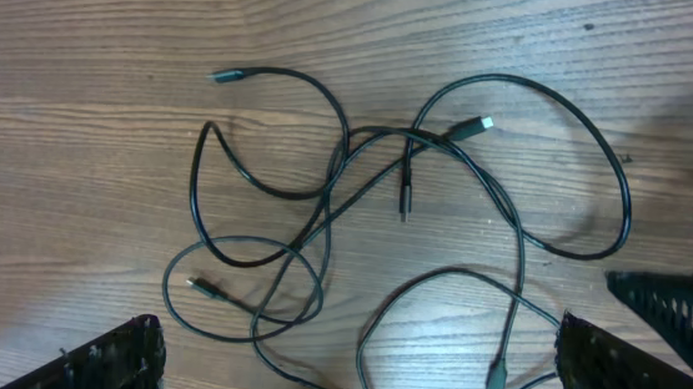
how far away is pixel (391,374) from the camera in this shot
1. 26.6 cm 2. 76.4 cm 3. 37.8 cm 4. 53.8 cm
3. 37.8 cm
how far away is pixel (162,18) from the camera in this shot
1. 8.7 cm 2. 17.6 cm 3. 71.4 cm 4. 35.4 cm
4. 35.4 cm
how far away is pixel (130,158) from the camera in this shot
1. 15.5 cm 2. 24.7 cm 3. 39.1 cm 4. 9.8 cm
3. 39.1 cm
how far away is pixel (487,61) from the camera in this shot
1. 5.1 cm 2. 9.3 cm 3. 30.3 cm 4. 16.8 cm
3. 30.3 cm
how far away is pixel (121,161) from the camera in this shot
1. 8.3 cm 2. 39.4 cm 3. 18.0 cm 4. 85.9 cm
2. 39.4 cm
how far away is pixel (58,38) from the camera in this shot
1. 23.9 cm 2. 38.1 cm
2. 38.1 cm
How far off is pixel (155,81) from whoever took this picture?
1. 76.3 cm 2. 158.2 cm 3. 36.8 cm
3. 36.8 cm
